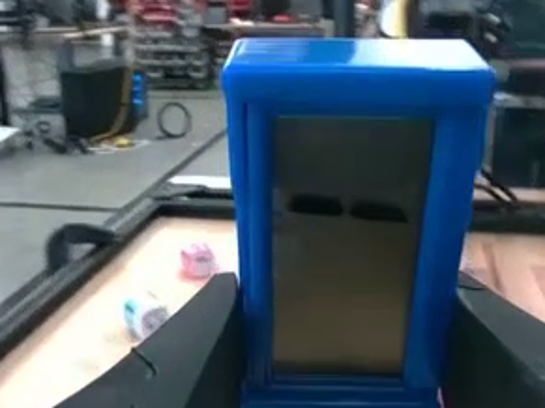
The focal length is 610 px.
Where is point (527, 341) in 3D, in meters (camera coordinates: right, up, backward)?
(0.032, -0.017, -0.077)

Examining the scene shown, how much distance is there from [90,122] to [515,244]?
3.89 meters

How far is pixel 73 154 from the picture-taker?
4151mm

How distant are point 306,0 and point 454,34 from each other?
15.467 feet

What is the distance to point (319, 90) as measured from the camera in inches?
3.32

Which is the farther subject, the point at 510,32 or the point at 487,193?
the point at 510,32

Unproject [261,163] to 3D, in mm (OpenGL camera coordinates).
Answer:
(-2, 6, -90)

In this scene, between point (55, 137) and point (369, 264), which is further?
point (55, 137)

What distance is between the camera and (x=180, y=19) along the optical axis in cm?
494.5

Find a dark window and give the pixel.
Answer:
(354, 225)

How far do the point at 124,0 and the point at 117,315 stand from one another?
4.76 m

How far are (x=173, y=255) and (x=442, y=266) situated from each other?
61.0 cm

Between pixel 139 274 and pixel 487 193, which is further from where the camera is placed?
pixel 487 193

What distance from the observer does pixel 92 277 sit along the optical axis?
0.64 m

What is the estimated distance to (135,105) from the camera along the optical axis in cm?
440.1

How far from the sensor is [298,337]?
4.15 inches

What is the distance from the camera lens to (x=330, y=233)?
96 mm

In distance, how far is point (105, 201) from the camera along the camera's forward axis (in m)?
3.30
